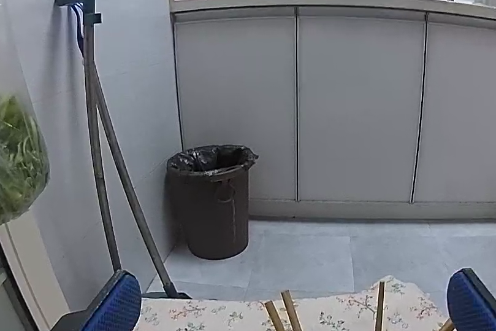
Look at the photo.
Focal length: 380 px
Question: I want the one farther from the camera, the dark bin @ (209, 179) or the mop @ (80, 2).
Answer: Probably the dark bin.

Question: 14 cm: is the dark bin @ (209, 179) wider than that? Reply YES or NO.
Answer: YES.

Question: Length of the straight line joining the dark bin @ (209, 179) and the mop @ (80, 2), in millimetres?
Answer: Estimated: 603 mm.

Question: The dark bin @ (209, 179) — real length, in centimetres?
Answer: Around 36.4 cm long.

